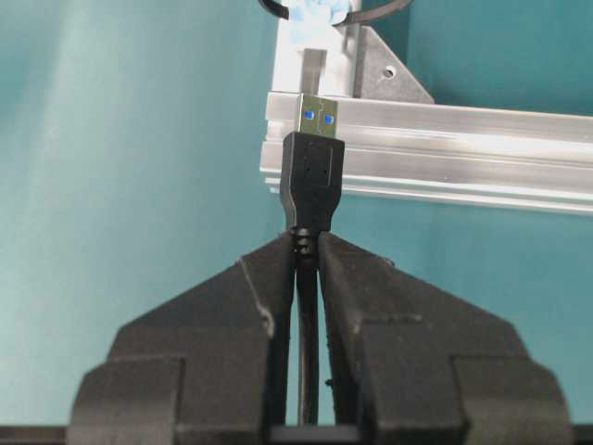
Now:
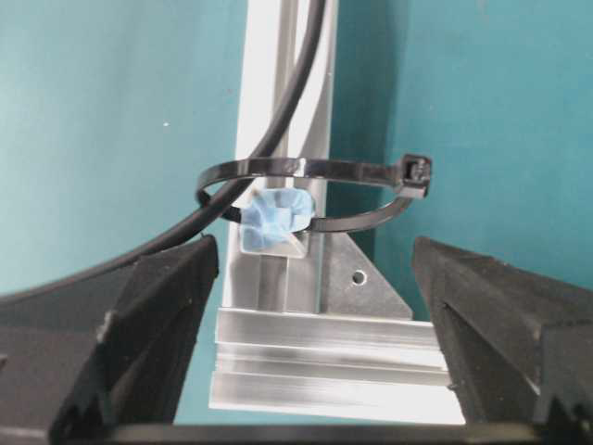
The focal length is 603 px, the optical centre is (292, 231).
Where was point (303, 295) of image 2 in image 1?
[340, 84]
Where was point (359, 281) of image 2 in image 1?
[388, 75]
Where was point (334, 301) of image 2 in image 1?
[367, 92]
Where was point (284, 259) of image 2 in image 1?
[325, 52]
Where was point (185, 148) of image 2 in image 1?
out of view
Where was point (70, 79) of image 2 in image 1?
out of view
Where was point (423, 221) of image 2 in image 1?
[450, 45]
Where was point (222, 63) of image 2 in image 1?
out of view
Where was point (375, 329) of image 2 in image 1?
[402, 111]
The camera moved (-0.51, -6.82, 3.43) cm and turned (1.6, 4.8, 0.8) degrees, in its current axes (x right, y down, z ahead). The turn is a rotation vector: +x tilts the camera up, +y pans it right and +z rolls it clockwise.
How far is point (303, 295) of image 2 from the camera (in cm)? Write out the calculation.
Same point in image 1: (340, 84)
Lens distortion: small
Corrected for the turn = (340, 84) rotated by (-1.6, -4.8, -0.8) degrees = (287, 102)
Shift in y = 102 - 295 = -193 px
Pixels from centre = 102 - 231 = -129 px
Depth = (focal length × move down - pixels from centre × move ahead) / shift = (603 × (-6.82) - (-129) × 3.43) / (-193) = (-4112.46 - (-442.47)) / (-193) = -3669.99 / (-193) = 19.0 cm
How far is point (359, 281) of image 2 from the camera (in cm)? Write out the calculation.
Same point in image 1: (388, 75)
Lens distortion: small
Corrected for the turn = (388, 75) rotated by (-1.6, -4.8, -0.8) degrees = (334, 93)
Shift in y = 93 - 281 = -188 px
Pixels from centre = 93 - 231 = -138 px
Depth = (focal length × move down - pixels from centre × move ahead) / shift = (603 × (-6.82) - (-138) × 3.43) / (-188) = (-4112.46 - (-473.34)) / (-188) = -3639.12 / (-188) = 19.4 cm
